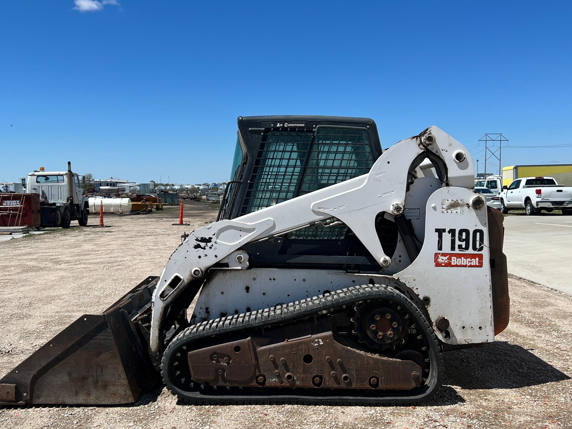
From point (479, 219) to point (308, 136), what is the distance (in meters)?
1.62

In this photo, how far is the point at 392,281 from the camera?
3773 millimetres

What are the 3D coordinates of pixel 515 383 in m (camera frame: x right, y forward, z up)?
(2.05, 4.08, -1.51)

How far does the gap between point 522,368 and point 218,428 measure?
9.92 feet

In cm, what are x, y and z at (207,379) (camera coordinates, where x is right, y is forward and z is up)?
(-63, 362, -131)

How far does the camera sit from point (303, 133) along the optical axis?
4.16 metres

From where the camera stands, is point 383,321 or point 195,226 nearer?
point 383,321

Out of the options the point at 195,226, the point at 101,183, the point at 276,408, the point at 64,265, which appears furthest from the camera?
the point at 101,183

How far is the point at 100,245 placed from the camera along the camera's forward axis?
1438 centimetres

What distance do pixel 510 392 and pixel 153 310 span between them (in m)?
3.10

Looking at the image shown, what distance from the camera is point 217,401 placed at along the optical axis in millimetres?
3653

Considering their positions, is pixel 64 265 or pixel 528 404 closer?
pixel 528 404

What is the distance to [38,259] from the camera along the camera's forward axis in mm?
11434

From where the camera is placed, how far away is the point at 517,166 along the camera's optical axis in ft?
132

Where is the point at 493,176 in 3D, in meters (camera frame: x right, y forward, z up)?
(16.88, 37.58, 3.07)

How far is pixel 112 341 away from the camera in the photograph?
12.1ft

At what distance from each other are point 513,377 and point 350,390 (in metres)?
1.65

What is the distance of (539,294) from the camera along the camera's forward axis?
743cm

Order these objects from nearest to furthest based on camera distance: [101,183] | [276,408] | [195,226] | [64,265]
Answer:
1. [276,408]
2. [64,265]
3. [195,226]
4. [101,183]

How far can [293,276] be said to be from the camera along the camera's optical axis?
12.9 ft

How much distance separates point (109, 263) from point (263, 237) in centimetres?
798

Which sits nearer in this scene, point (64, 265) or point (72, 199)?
point (64, 265)

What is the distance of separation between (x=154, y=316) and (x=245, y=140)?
1.72 m
